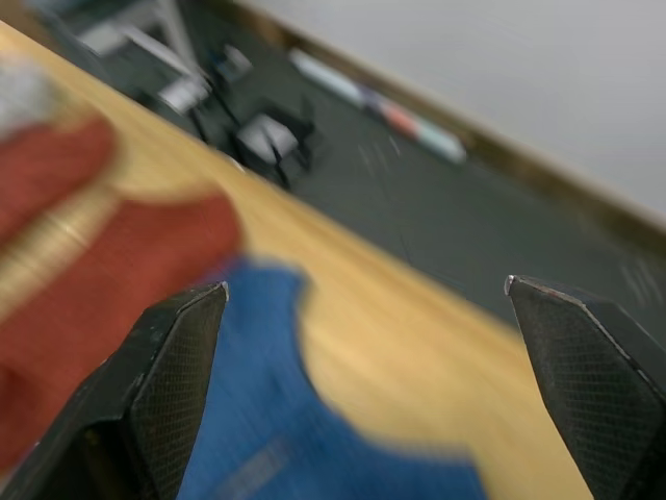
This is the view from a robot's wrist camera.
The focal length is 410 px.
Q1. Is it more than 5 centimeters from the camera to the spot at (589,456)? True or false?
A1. true

